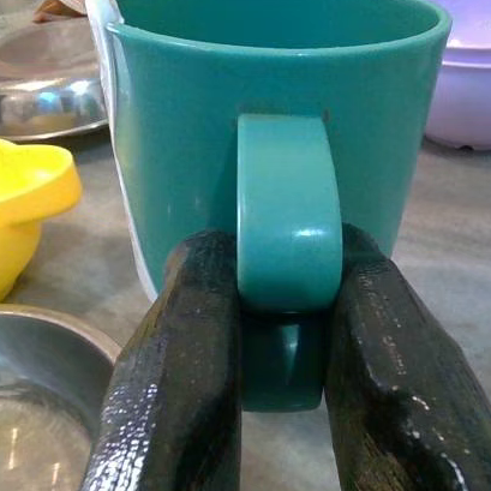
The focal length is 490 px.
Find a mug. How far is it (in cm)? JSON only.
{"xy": [269, 102], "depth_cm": 8.7}
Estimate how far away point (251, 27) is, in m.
0.160
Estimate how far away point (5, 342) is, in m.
0.161
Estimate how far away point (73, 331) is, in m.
0.159
